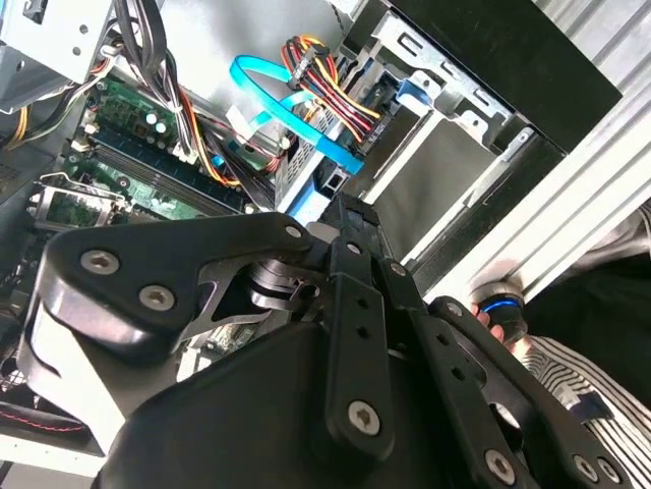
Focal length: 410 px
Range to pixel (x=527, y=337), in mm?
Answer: around 497 mm
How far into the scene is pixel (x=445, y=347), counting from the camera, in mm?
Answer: around 91 mm
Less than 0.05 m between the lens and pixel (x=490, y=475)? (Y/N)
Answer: N
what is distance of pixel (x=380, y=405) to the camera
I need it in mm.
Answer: around 67 mm
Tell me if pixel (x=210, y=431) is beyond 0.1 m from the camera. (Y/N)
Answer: N
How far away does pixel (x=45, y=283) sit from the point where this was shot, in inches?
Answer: around 2.7 in
